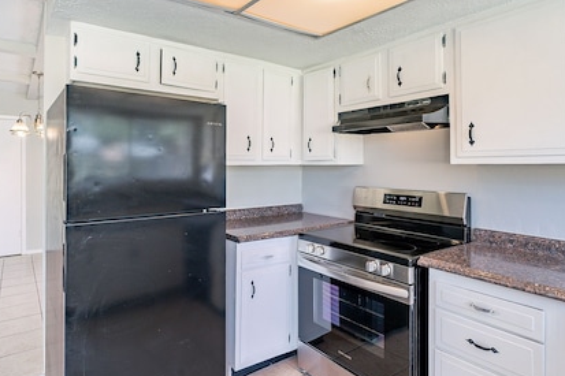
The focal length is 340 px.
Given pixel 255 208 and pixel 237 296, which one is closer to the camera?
pixel 237 296

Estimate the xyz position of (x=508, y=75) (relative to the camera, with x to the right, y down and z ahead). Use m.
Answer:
(1.13, -0.58, 1.87)

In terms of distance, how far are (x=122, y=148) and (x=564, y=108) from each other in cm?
203

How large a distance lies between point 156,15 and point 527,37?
1.90 metres

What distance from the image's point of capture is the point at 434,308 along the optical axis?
6.05 feet

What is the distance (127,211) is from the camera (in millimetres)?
1498

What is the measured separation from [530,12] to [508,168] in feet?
2.75

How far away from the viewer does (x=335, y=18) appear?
1.96 m

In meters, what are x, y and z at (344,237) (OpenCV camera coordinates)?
(0.38, 0.31, 2.31)

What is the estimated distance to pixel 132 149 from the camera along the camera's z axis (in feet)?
4.90

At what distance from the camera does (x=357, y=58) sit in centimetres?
254

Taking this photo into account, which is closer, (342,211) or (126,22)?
(126,22)

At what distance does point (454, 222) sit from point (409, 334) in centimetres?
82

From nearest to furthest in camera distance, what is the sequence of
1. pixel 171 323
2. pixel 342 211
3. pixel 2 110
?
pixel 171 323 → pixel 342 211 → pixel 2 110

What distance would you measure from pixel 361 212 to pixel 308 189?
2.06ft

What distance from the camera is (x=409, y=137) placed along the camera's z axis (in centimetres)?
257

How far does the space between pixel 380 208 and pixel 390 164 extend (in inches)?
13.3

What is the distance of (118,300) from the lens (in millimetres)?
1489

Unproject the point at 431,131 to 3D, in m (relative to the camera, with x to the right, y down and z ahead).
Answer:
(0.99, -0.40, 2.45)

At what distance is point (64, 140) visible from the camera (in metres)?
1.33

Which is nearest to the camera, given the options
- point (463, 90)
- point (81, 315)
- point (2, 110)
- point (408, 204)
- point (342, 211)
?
point (81, 315)

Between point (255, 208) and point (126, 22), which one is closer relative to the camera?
point (126, 22)

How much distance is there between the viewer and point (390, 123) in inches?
88.1
